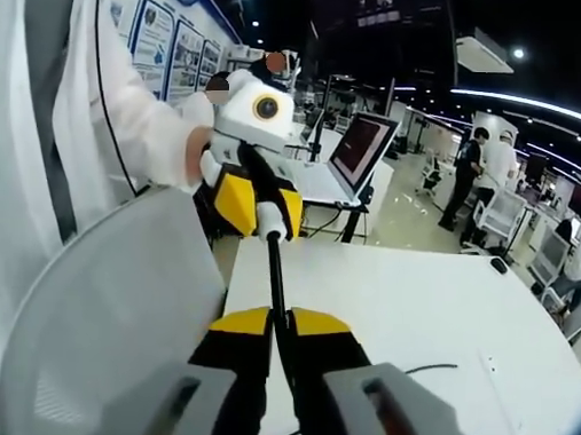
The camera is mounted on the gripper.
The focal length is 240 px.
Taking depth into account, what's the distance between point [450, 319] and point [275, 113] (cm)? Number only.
61.7
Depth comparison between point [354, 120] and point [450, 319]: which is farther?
point [354, 120]
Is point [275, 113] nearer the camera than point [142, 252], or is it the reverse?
point [275, 113]
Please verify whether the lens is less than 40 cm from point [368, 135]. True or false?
false
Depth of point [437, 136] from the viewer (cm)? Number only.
462.4
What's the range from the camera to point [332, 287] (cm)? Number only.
53.8
